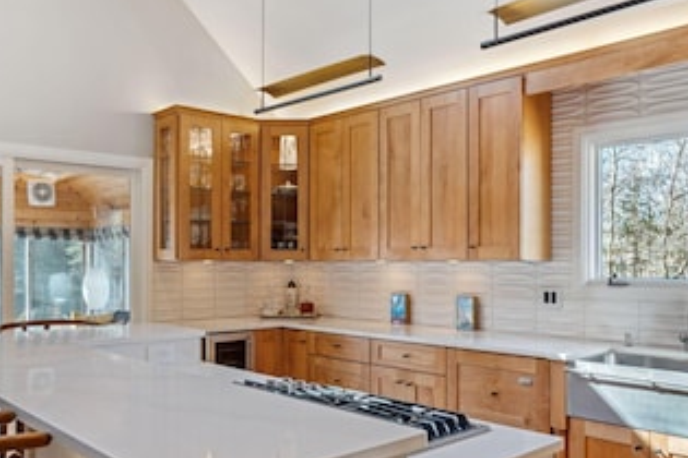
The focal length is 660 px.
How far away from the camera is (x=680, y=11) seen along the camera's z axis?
3380 mm

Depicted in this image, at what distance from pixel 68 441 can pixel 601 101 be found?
139 inches

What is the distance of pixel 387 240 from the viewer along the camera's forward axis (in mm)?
4528

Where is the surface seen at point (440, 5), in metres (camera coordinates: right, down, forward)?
(0.56, -1.33, 4.08)

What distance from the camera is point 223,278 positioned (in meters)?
5.19

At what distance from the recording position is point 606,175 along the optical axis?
3904 mm

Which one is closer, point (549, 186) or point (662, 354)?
point (662, 354)

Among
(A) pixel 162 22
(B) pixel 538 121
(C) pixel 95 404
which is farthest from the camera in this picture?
(A) pixel 162 22

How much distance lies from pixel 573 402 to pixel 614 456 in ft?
0.96

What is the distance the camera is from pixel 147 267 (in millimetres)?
4707

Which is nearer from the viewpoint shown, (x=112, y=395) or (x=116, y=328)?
(x=112, y=395)

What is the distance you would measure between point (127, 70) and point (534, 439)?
3.96m

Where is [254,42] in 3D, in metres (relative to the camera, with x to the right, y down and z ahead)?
(-0.69, -1.41, 5.08)

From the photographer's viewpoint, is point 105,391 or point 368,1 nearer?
point 105,391

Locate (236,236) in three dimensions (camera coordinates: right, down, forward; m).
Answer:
(-0.81, 0.06, 4.88)

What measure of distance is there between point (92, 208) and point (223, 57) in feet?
5.26

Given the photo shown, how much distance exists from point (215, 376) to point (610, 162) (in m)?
2.87

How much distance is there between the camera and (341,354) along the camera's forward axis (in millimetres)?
4351

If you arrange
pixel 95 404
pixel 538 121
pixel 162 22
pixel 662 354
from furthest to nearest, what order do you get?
pixel 162 22, pixel 538 121, pixel 662 354, pixel 95 404

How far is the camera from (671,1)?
3354 millimetres

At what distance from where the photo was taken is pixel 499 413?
3.49m

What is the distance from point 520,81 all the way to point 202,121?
216cm

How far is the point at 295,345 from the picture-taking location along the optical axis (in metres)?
4.68
